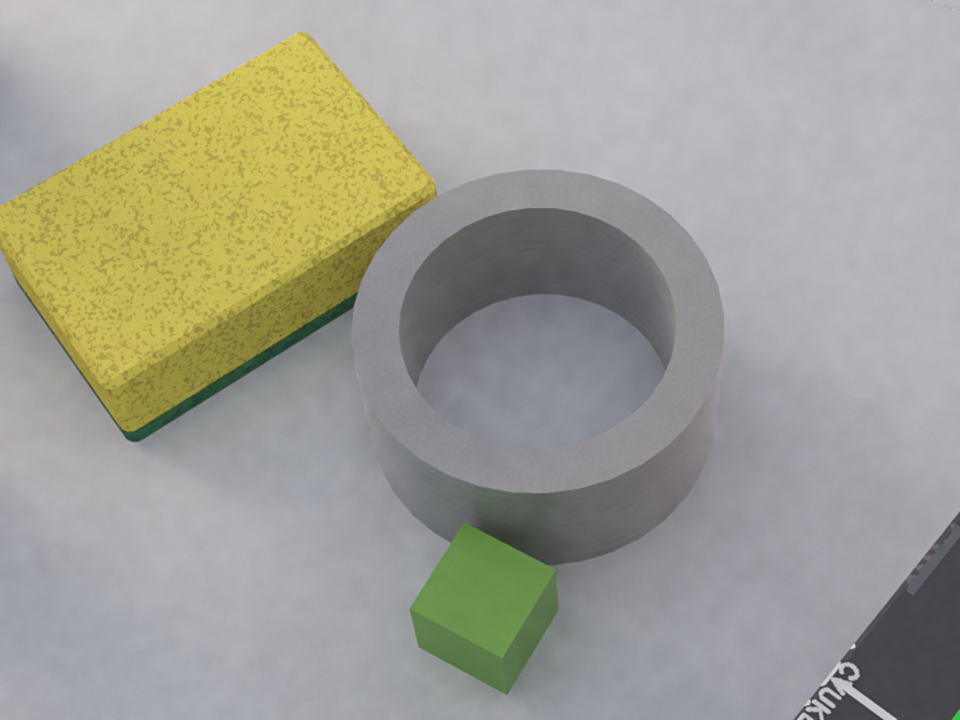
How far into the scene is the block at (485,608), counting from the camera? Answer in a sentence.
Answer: The picture puts the block at (485,608) at a depth of 54cm.
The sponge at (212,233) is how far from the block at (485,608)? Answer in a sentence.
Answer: The 3D distance between the block at (485,608) and the sponge at (212,233) comes to 14cm.
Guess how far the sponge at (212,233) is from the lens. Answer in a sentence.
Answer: Relative to the camera, the sponge at (212,233) sits at a depth of 60cm.
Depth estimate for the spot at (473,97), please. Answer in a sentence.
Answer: From the look of it, the spot at (473,97) is 66cm from the camera.
